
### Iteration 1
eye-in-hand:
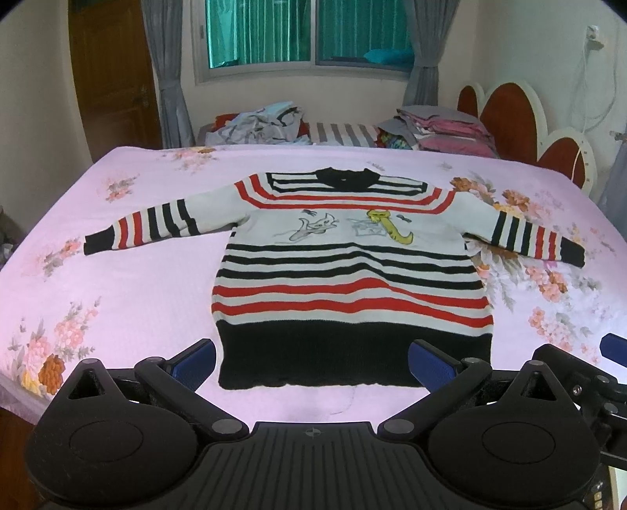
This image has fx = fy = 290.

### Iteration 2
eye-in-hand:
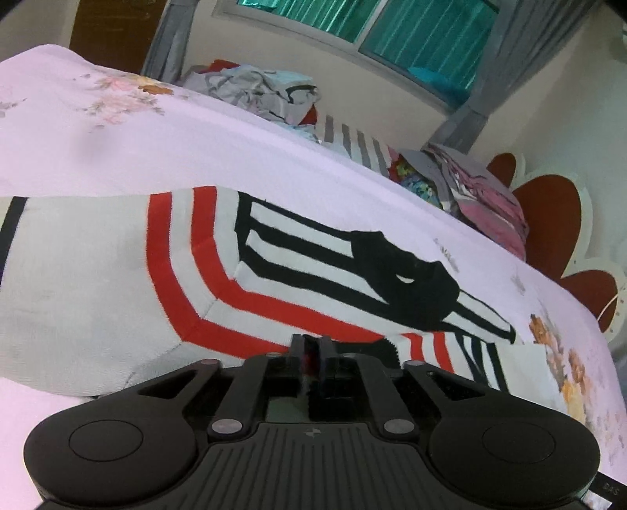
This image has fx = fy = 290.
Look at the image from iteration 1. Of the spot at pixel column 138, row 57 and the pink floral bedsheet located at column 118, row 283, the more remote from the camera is the spot at pixel column 138, row 57.
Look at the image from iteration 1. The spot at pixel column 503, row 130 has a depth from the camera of 130.5 centimetres.
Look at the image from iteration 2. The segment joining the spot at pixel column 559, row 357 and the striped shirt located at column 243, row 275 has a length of 55.3 centimetres.
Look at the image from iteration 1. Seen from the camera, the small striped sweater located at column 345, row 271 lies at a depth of 44.1 centimetres.
